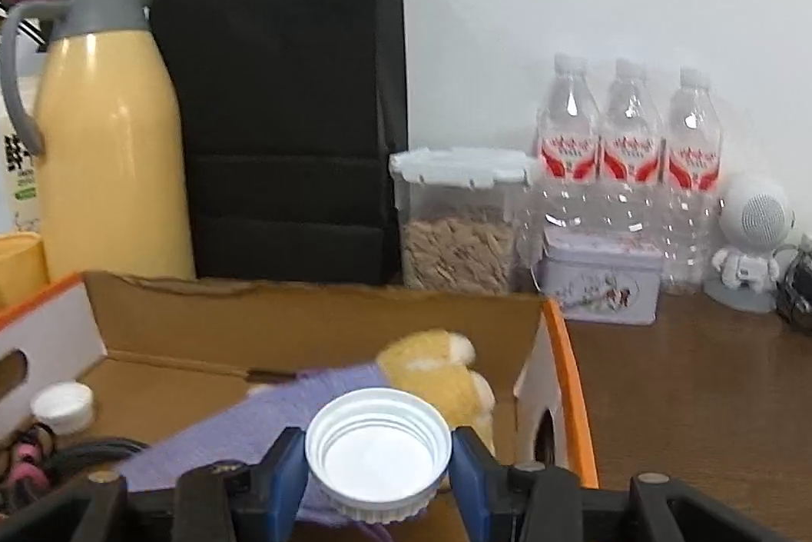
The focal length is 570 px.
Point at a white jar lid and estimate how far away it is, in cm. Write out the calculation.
Location: (376, 447)
Opposite edges: (343, 395), (421, 509)
Span in the image = √((421 − 343)² + (509 − 395)²) = 138 px
Real span ≈ 3.5 cm
Distance from the camera = focal length × real span ÷ span in the image = 570 × 3.5 ÷ 138 = 14.5 cm
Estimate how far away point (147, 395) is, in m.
0.36
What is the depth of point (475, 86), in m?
0.55
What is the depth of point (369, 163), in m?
0.49
